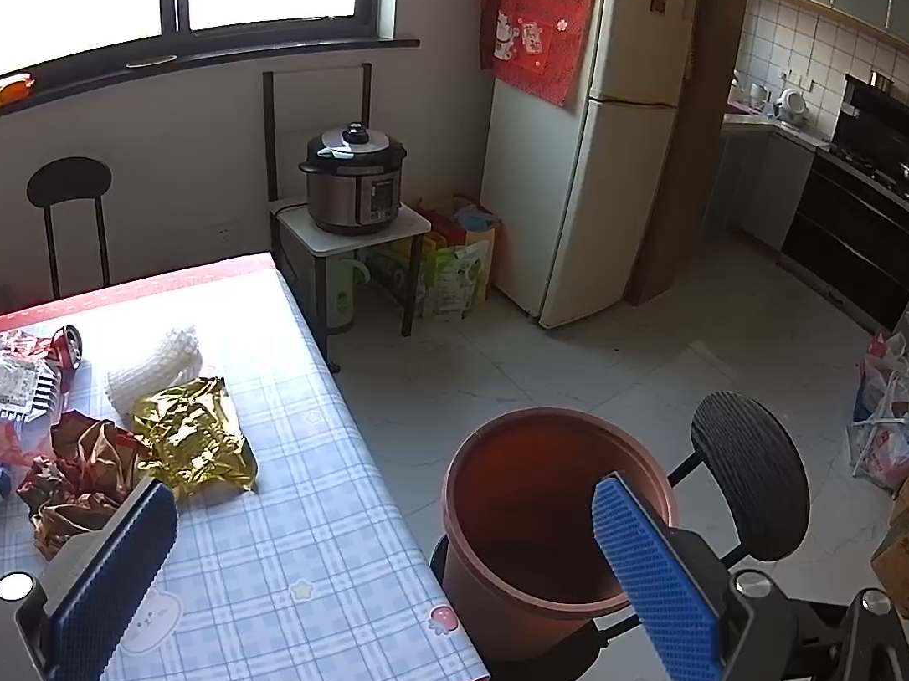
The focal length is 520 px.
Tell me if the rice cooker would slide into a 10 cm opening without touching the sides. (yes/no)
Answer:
No
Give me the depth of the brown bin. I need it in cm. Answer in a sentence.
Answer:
Its depth is about 63 cm.
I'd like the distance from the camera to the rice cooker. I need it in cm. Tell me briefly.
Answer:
Approximately 131 cm.
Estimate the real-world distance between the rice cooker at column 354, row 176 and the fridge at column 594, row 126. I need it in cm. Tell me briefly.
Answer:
About 72 cm, straight-line.
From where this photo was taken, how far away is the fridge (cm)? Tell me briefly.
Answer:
133 cm, roughly.
